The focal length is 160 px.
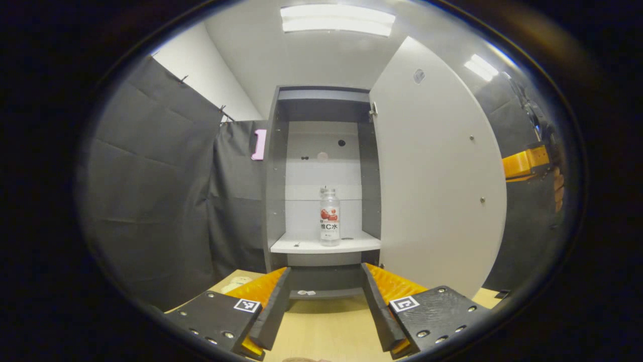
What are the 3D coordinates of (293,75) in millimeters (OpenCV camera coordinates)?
(-434, -1962, 2039)

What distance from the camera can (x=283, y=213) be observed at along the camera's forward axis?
2.252ft

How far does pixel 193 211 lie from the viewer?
828mm

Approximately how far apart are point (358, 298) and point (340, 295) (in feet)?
0.650

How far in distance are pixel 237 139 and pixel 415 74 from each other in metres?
1.428

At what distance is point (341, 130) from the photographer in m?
0.820

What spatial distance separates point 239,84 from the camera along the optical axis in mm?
2050

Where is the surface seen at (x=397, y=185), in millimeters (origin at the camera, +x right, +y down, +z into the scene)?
(203, 9, 389)

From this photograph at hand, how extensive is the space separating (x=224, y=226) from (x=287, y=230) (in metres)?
0.608

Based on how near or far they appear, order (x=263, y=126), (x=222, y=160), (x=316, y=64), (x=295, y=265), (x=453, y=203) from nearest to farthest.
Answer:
(x=453, y=203)
(x=295, y=265)
(x=222, y=160)
(x=263, y=126)
(x=316, y=64)

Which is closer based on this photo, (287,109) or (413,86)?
(413,86)

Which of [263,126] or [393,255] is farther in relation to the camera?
[263,126]

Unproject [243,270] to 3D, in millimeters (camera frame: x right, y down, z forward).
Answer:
(-577, 748, 933)

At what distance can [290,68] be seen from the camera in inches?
73.40

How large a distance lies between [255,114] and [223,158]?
2252 mm

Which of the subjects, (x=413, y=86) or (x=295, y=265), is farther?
(x=295, y=265)

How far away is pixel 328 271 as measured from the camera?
1.933ft

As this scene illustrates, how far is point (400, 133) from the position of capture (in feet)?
1.187

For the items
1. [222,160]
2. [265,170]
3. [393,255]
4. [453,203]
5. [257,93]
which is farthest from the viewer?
[257,93]

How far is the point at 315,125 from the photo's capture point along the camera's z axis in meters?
0.817

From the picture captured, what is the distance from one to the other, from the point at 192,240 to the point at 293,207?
77.8 centimetres

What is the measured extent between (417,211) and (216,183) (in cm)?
128.1

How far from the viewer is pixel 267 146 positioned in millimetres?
470
